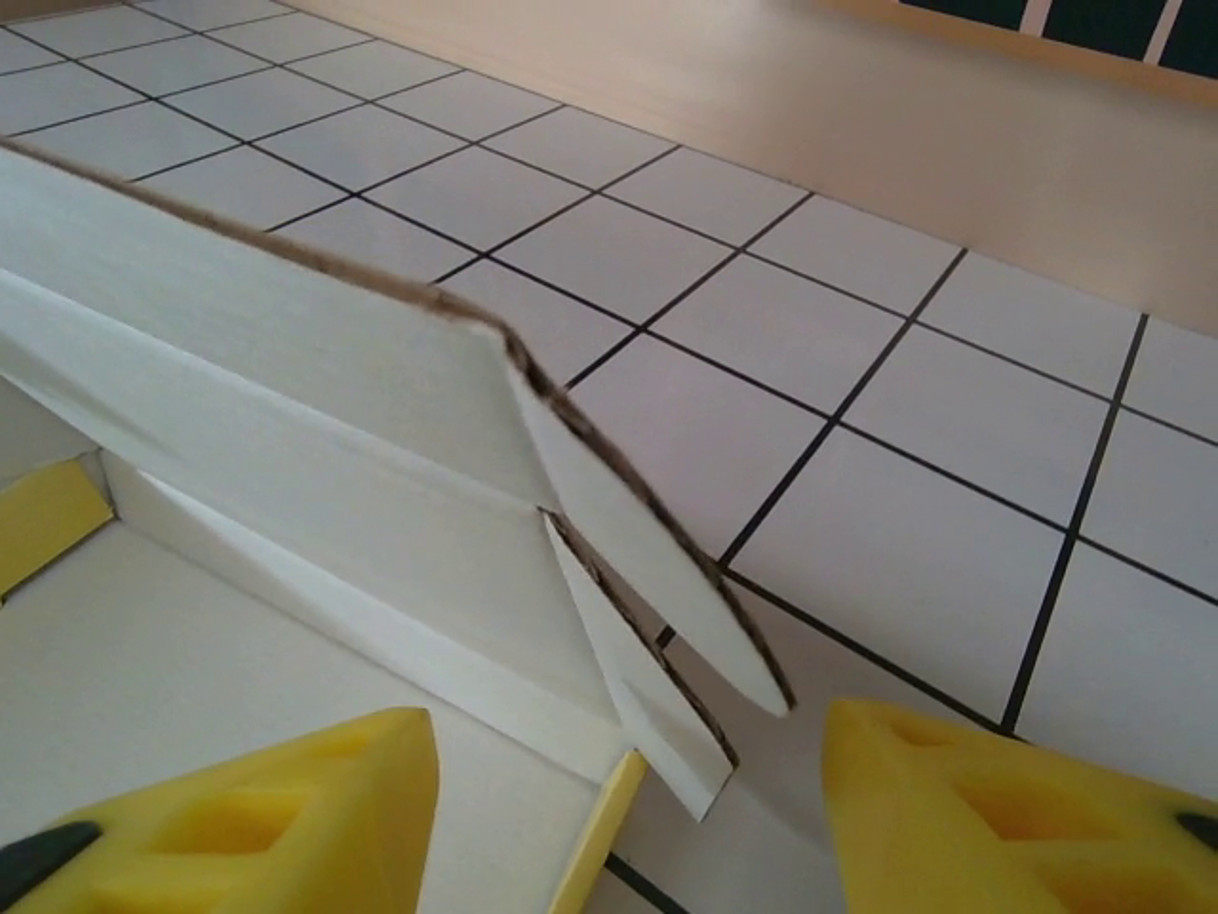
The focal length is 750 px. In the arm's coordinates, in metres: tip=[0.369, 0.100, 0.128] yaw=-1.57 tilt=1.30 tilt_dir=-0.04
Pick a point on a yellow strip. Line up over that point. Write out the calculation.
Yellow strip: at (48, 524)
Going straight down, the gripper lands: below the picture
Error right in the picture ~ -0.170 m
Error up in the picture ~ 0.117 m
Picture right, in the arm's axes = (cos(yaw), sin(yaw)) = (cos(-1.57), sin(-1.57)) = (0.001, -1.000)
Picture up, in the arm's axes = (-sin(yaw), cos(yaw)) = (1.000, 0.001)
Move = error right * picture right + error up * picture up = -0.170 * (0.001, -1.000) + 0.117 * (1.000, 0.001) = (0.117, 0.170) m
New position = tip + move = (0.369, 0.100) + (0.117, 0.170) = (0.486, 0.270) m
Length of the move = sqrt(0.117**2 + 0.170**2) = 0.206 m
Lined up before the move (within 0.02 m)? 0.206 >= 0.02, so no
